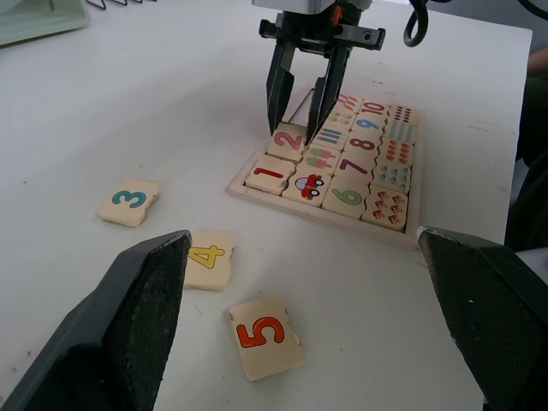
Query: Does the puzzle board at column 343, row 117 lie farther from the camera than the tile, or closer to it? Format: JSON
Result: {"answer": "farther"}
Query: What vertical direction in the picture is the puzzle board at column 343, row 117 from the tile, up or down? Format: JSON
Result: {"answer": "up"}
Query: Would a finger opening of 4 centimeters be too small for the tile? Format: JSON
Result: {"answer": false}
